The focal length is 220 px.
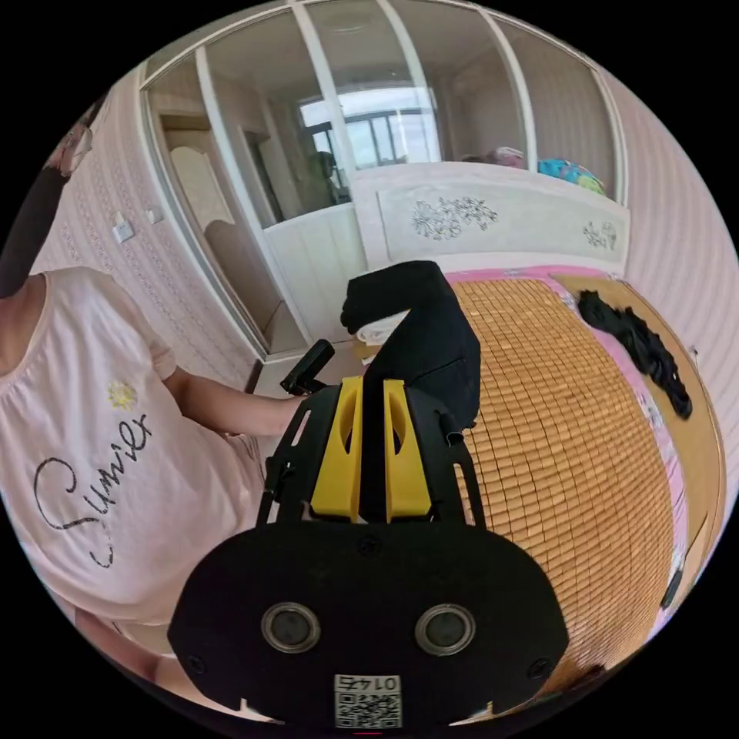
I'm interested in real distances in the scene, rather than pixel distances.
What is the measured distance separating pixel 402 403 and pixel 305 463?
4.9cm

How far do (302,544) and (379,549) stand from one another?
19mm

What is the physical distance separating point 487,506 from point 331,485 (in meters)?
0.364

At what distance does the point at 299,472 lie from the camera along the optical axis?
0.068 m

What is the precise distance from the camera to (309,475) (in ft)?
0.219

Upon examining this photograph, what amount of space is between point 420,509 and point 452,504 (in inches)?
0.40

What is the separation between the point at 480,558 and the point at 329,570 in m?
0.037

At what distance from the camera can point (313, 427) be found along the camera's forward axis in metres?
0.085

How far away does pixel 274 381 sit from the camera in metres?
1.368

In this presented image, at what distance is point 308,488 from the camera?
6.3 centimetres

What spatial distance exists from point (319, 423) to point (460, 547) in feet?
0.221

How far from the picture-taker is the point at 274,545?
4.2 cm

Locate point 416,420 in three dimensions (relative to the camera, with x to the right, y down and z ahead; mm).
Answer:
(19, 19, 88)

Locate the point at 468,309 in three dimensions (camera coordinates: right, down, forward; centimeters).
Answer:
(31.3, -21.6, 64.1)

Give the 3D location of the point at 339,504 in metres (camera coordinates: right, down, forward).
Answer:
(-0.010, 0.039, 0.059)

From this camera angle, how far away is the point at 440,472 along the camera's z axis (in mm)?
67

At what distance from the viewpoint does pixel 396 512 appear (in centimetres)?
5.8

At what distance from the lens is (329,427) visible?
85 mm
